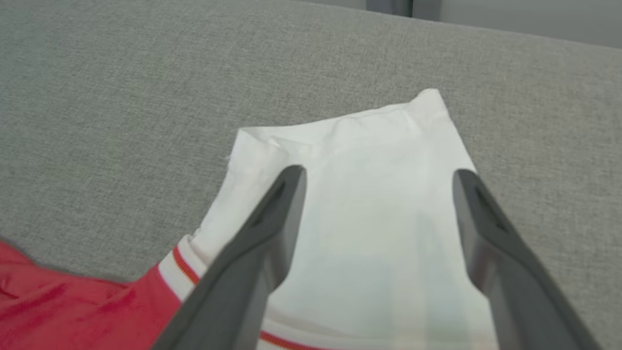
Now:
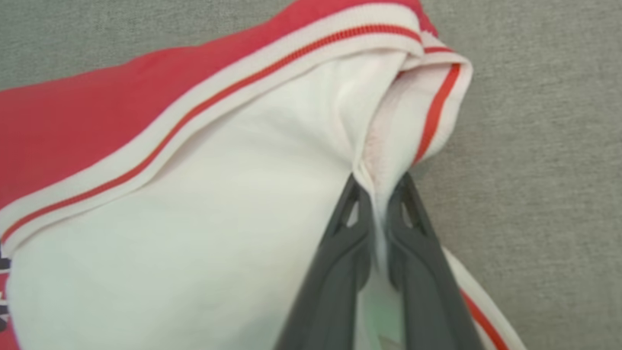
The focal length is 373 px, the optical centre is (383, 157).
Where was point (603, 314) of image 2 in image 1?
out of view
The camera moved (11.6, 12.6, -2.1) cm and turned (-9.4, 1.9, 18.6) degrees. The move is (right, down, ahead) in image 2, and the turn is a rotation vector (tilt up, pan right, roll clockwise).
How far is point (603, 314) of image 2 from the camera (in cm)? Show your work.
In image 1: out of view, so can't triangulate
Depth ≈ 13.0 cm
